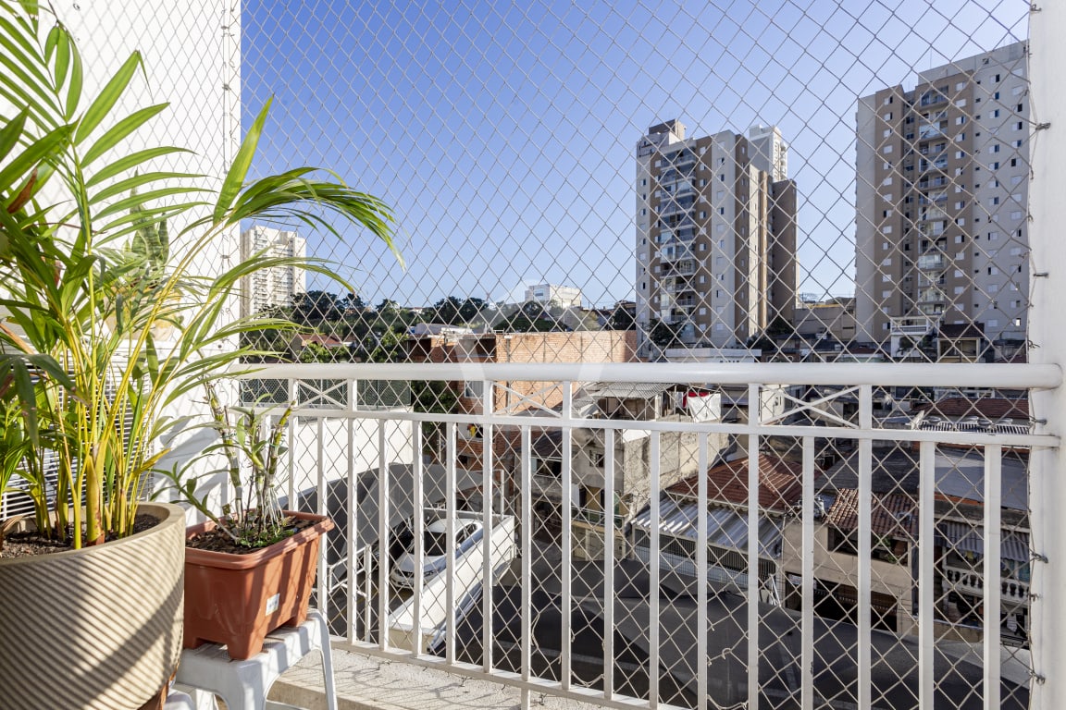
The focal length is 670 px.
Okay, and how long is the small plant in pot near column 246, row 536? (Unit: feet) A rough figure will do. Return JSON.
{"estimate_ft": 2}
The small plant in pot near column 246, row 536 is how far from the railing top rail near column 700, row 374? (Unit: feet) A rough figure will do. Return JSON.
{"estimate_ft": 4}
What length does the railing vertical bar near column 566, row 533 have? (Unit: feet) A rough figure will do. Return JSON.
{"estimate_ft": 3}
